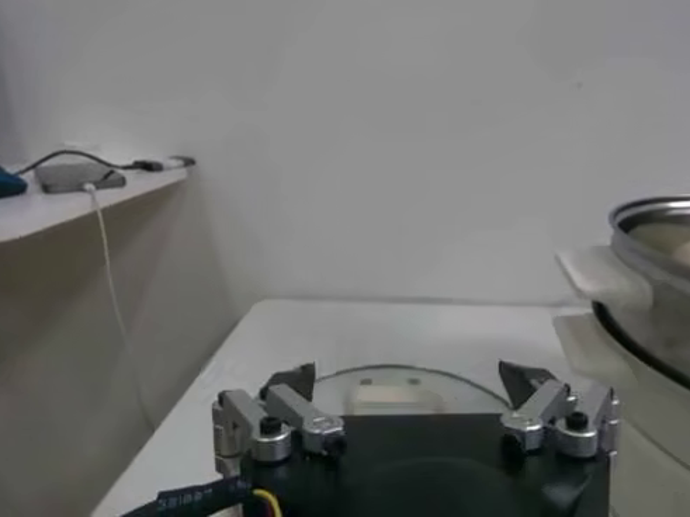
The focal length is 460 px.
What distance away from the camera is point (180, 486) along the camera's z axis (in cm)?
39.7

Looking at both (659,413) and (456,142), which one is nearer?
(659,413)

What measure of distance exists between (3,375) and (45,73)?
557 mm

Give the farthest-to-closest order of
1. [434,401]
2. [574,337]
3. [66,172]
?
[66,172], [434,401], [574,337]

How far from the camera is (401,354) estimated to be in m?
0.582

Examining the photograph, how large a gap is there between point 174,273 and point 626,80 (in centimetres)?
73.3

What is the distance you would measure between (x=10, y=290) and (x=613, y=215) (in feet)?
3.061

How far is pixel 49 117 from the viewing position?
2.461ft

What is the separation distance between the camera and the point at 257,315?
0.701 meters

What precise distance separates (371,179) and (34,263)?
1.932ft

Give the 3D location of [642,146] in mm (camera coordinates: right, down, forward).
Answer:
(412, -155, 602)

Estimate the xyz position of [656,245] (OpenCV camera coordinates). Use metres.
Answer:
(0.292, -0.013, 0.406)

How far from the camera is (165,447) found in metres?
0.442

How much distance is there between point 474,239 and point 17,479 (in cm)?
103.3

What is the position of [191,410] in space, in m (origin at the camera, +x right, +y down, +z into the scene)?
(-0.158, 0.159, 0.492)

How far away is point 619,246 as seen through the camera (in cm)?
31.4

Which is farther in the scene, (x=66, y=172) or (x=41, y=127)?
(x=41, y=127)

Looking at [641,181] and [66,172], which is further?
[641,181]

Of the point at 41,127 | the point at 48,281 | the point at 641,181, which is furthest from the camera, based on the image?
the point at 48,281

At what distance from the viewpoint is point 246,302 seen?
784 millimetres

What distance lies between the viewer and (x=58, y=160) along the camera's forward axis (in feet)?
1.909

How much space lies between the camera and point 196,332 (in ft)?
2.678

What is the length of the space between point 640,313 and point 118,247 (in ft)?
2.491
